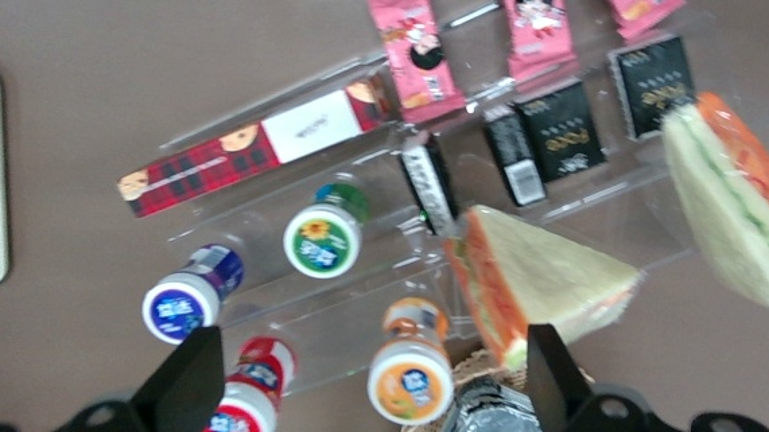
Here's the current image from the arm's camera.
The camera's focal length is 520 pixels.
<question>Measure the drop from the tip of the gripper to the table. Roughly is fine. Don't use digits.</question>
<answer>Thirty-nine centimetres.</answer>
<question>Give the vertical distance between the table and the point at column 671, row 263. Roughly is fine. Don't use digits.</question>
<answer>Zero centimetres.</answer>
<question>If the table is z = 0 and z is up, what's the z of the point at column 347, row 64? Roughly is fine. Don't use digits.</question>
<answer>Zero centimetres.</answer>
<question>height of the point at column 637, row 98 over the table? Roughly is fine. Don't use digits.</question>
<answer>Twelve centimetres.</answer>
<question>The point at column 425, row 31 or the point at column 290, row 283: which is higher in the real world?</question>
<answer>The point at column 425, row 31.</answer>
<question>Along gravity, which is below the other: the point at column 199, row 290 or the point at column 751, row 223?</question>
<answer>The point at column 199, row 290.</answer>
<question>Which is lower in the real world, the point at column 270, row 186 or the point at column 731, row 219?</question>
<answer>The point at column 270, row 186.</answer>
